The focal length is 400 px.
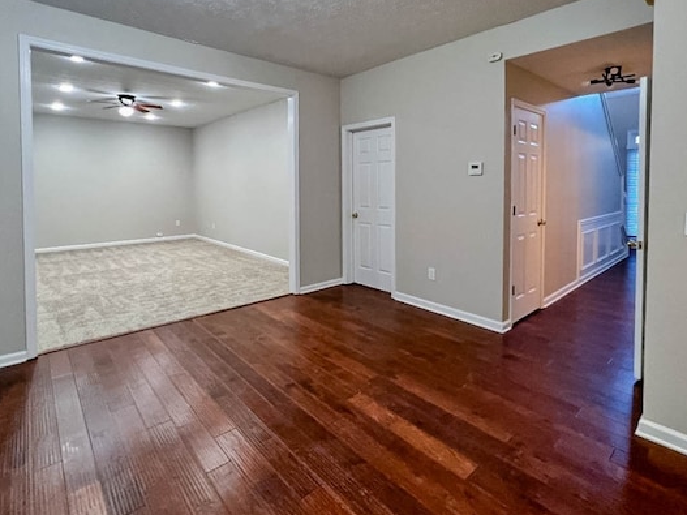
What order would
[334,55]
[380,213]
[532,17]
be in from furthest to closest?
[380,213], [334,55], [532,17]

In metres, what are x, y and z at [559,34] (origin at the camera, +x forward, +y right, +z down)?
(3.19, 1.68, -1.73)

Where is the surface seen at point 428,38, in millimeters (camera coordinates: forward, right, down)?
(3809, 791, -2059)

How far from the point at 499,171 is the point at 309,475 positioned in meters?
2.97

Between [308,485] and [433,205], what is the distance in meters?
3.13

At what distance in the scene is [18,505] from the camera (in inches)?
65.3

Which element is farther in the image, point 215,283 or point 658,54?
point 215,283

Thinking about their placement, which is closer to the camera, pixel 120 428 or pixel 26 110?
pixel 120 428

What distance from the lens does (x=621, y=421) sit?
91.8 inches

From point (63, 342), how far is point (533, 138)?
482cm

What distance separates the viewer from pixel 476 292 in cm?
395

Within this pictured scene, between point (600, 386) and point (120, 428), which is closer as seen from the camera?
point (120, 428)

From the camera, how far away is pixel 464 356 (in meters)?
3.24

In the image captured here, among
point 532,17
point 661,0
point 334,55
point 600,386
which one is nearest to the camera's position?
point 661,0

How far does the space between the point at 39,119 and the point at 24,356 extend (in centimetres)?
661

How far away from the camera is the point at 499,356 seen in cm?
324

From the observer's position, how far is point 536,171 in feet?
13.8

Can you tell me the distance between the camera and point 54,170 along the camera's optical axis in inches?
308

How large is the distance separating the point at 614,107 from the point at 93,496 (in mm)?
7899

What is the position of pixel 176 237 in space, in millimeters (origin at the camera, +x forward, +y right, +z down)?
(9557, -4037, -473)

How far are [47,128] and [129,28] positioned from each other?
5841 mm

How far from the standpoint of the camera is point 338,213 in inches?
213

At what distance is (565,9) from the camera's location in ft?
10.3
